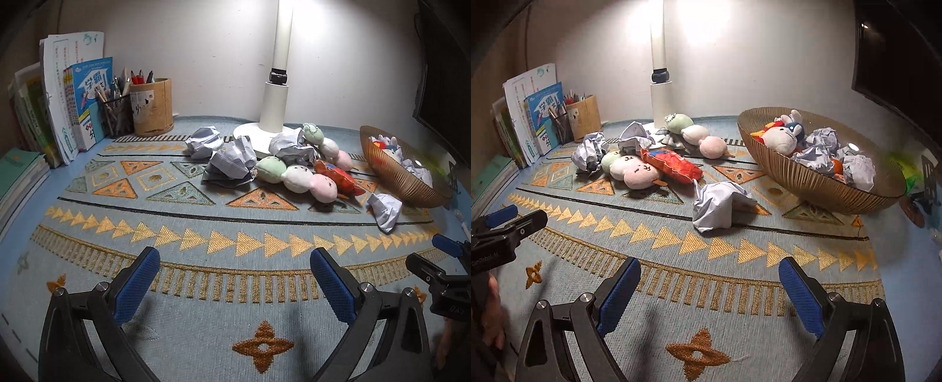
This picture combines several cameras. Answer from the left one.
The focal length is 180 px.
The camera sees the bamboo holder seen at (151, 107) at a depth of 30 centimeters.
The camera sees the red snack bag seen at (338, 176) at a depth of 21 centimeters.
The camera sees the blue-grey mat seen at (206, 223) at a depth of 18 centimeters.
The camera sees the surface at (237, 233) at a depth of 18 centimeters.
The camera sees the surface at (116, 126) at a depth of 34 centimeters.
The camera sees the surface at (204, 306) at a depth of 12 centimeters.
